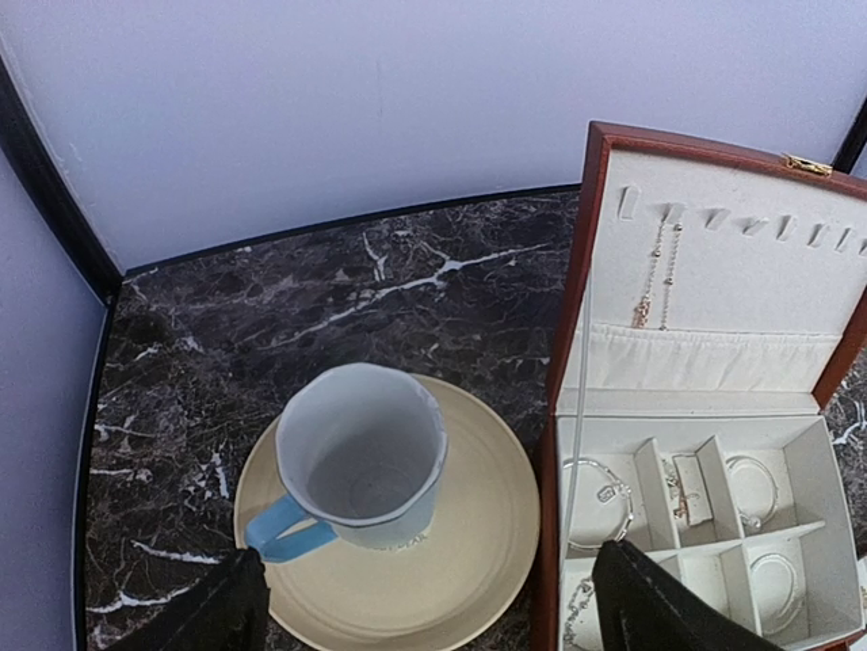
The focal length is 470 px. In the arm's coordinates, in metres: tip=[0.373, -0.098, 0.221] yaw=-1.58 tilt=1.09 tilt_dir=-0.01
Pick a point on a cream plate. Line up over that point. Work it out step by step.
Cream plate: pixel (428, 596)
Going straight down, the gripper lands at: (435, 617)
Gap right in the picture: about -0.004 m
Gap up in the picture: about 0.014 m
Picture right, in the arm's axes = (cos(yaw), sin(yaw)) = (cos(-1.58), sin(-1.58)) = (-0.009, -1.000)
Picture up, in the arm's axes = (-sin(yaw), cos(yaw)) = (1.000, -0.009)
Move = gap right * picture right + gap up * picture up = -0.004 * (-0.009, -1.000) + 0.014 * (1.000, -0.009) = (0.014, 0.004) m
Target = tip + move = (0.373, -0.098) + (0.014, 0.004) = (0.387, -0.094) m
Length of the move = sqrt(0.014^2 + 0.004^2) = 0.015 m
Lined up before moving (within 0.02 m)? 0.015 < 0.02, so yes
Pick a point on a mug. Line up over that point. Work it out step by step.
Mug: pixel (362, 441)
Going straight down, the gripper lands at: (435, 617)
Gap right in the picture: about -0.041 m
Gap up in the picture: about 0.100 m
Picture right, in the arm's axes = (cos(yaw), sin(yaw)) = (cos(-1.58), sin(-1.58)) = (-0.009, -1.000)
Picture up, in the arm's axes = (-sin(yaw), cos(yaw)) = (1.000, -0.009)
Move = gap right * picture right + gap up * picture up = -0.041 * (-0.009, -1.000) + 0.100 * (1.000, -0.009) = (0.100, 0.040) m
Target = tip + move = (0.373, -0.098) + (0.100, 0.040) = (0.473, -0.058) m
Length of the move = sqrt(0.100^2 + 0.040^2) = 0.108 m
Lined up before moving (within 0.02 m)? 0.108 >= 0.02, so no
